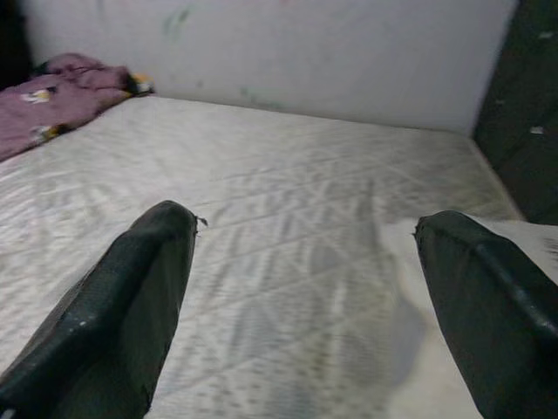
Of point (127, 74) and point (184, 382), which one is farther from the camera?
Point (127, 74).
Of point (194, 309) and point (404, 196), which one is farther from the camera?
Point (404, 196).
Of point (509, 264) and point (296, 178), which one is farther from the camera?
Point (296, 178).
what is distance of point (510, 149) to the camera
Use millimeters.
899 mm.
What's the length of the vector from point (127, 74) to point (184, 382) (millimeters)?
1291 mm.
